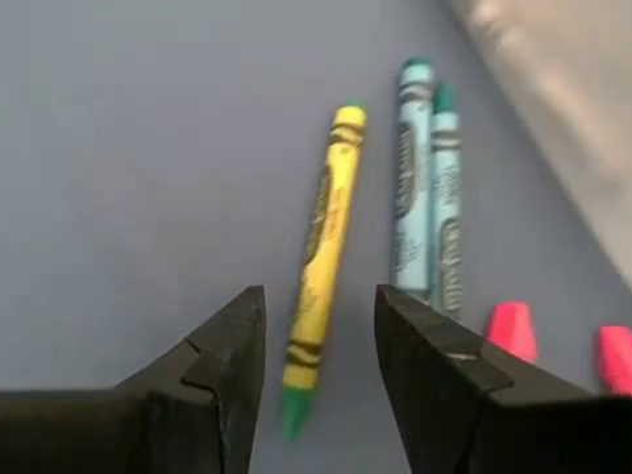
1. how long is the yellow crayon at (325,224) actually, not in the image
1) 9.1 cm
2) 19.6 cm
1
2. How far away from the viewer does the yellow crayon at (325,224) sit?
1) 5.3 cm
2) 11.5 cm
2
